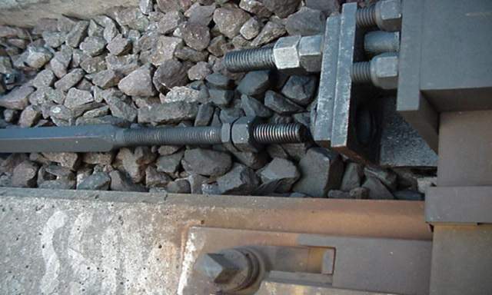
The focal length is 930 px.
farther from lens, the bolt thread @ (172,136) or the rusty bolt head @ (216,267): The bolt thread.
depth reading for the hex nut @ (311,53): 32 in.
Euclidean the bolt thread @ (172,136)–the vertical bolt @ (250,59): 4 in.
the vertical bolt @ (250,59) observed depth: 34 in.
